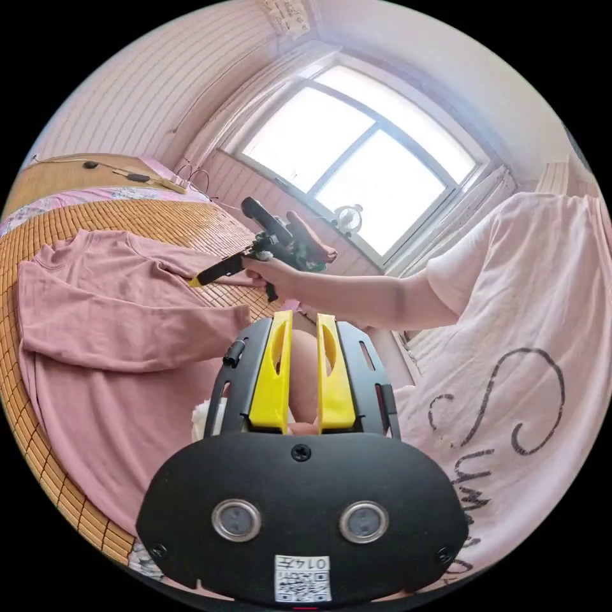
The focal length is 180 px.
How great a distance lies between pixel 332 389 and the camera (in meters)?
0.073

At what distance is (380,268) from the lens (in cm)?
154.2

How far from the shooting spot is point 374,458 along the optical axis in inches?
1.71

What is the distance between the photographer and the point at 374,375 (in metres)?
0.078

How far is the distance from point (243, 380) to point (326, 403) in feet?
0.121

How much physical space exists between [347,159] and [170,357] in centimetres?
193.1

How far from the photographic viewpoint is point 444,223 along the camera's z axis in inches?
45.11

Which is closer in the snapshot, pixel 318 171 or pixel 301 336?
pixel 301 336

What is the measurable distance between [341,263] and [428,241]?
80.8 cm

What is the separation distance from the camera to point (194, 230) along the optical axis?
60.1 centimetres

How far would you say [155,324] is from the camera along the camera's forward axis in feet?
0.797

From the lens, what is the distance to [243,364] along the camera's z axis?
3.16 inches

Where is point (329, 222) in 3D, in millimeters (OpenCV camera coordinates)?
(171, -775, 1414)

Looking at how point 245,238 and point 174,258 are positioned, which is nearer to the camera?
point 174,258

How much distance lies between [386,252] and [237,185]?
1.562 meters

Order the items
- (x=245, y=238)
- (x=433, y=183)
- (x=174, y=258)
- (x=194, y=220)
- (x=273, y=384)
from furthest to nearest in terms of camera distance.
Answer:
(x=433, y=183) → (x=245, y=238) → (x=194, y=220) → (x=174, y=258) → (x=273, y=384)

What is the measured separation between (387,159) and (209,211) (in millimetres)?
1645

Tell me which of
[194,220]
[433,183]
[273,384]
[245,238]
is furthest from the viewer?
[433,183]

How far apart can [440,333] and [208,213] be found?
4.900ft

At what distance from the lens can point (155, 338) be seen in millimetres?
231

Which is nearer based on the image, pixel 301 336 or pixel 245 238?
pixel 301 336

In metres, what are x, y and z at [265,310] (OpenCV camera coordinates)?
(-0.136, -0.008, 0.550)

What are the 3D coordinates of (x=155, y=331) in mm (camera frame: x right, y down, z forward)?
(-261, 31, 237)
